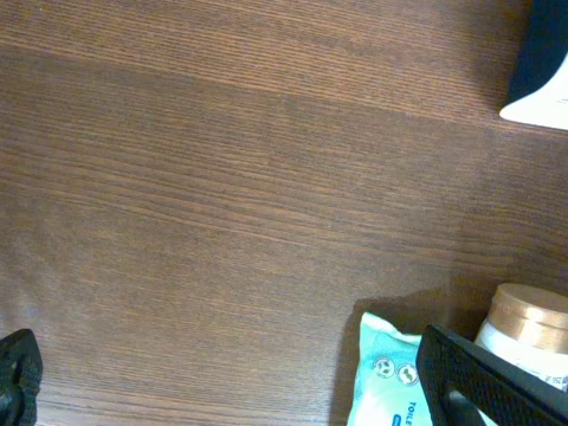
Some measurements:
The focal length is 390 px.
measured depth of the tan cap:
241 mm
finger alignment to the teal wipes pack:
111 mm right, then 147 mm down
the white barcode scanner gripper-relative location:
185 mm right, then 56 mm up, then 158 mm forward
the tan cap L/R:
Right
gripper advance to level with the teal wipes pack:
116 mm
